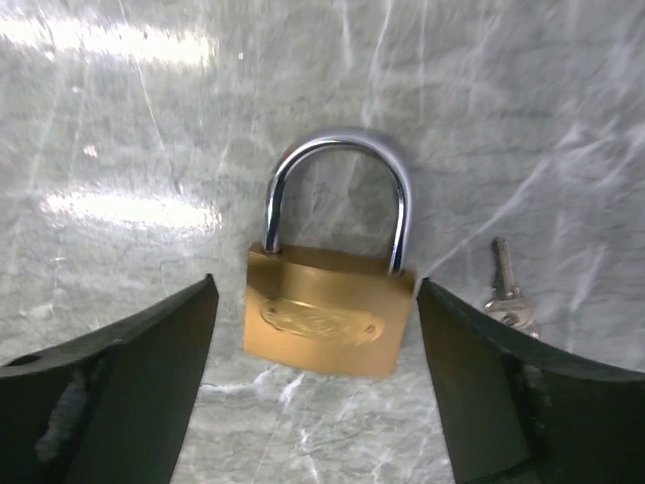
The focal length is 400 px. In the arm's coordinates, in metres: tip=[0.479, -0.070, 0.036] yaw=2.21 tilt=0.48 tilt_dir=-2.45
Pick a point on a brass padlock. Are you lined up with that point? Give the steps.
Brass padlock: pixel (328, 312)
Where the gripper would land: (316, 283)
Error right in the picture ≈ 0.005 m
Error up in the picture ≈ -0.013 m
Picture right, in the arm's axes = (cos(yaw), sin(yaw)) = (cos(2.21), sin(2.21)) = (-0.597, 0.803)
Picture up, in the arm's axes = (-sin(yaw), cos(yaw)) = (-0.803, -0.597)
Move = error right * picture right + error up * picture up = 0.005 * (-0.597, 0.803) + (-0.013) * (-0.803, -0.597) = (0.007, 0.012) m
New position = tip + move = (0.479, -0.070) + (0.007, 0.012) = (0.486, -0.058) m
Length of the move = sqrt(0.007^2 + 0.012^2) = 0.014 m
Lined up (within 0.02 m)? 0.014 < 0.02, so yes
